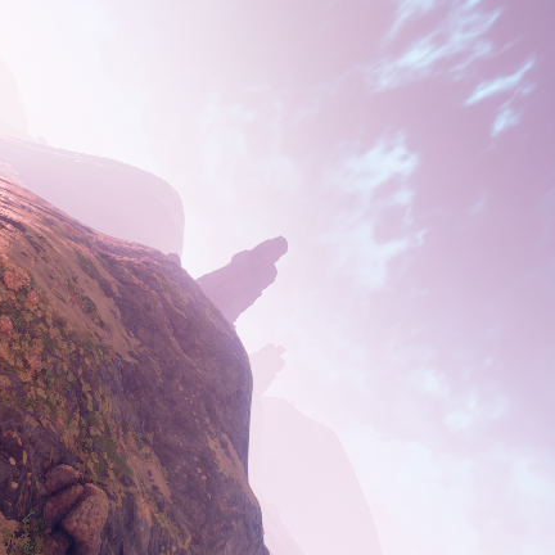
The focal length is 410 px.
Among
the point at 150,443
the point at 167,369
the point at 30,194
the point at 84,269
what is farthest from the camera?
the point at 30,194

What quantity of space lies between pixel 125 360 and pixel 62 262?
11.1 metres

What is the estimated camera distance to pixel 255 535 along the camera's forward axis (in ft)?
154

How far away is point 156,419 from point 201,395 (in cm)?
1039

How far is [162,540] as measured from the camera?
3082 cm

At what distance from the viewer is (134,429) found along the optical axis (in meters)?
36.7

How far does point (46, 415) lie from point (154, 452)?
17233mm

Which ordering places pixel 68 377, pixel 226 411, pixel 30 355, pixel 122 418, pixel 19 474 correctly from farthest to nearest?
pixel 226 411 > pixel 122 418 > pixel 68 377 > pixel 30 355 > pixel 19 474

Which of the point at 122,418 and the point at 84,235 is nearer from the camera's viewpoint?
the point at 122,418

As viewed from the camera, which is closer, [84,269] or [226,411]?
[84,269]

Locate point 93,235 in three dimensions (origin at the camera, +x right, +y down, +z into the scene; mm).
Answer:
(-29761, -6499, 64200)

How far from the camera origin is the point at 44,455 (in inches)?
859

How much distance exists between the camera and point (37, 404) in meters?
22.7

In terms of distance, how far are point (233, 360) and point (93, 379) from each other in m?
33.8

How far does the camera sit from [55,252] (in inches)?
1477

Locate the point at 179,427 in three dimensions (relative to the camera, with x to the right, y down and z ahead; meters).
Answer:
(-10.79, 16.17, 43.16)

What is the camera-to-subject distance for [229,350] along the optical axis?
2590 inches

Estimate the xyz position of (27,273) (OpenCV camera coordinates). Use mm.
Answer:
(-18888, -267, 29820)

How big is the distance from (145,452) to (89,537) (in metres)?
15.3

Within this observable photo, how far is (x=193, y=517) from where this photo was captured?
122ft

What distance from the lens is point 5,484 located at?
18.9 meters

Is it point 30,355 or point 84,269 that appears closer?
point 30,355

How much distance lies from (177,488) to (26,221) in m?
29.1
